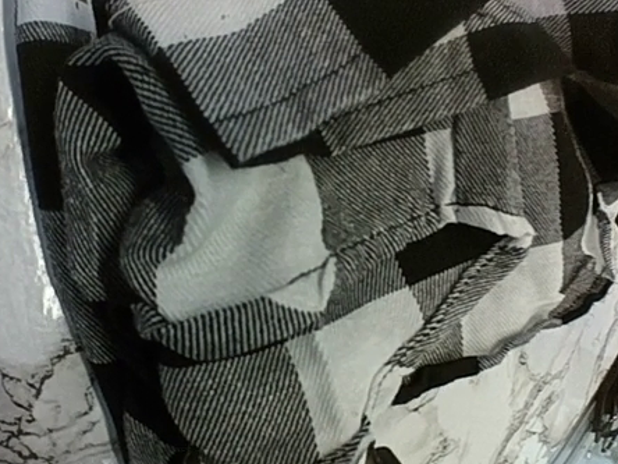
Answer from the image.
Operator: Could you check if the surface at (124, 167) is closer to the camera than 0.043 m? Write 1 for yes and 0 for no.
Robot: 0
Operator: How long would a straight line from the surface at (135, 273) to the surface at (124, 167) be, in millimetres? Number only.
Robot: 21
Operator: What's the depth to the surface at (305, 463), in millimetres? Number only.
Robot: 89
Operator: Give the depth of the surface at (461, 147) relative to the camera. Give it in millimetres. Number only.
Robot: 114
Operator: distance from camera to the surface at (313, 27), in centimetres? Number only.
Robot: 8.4
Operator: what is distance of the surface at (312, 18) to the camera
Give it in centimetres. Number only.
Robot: 8.5
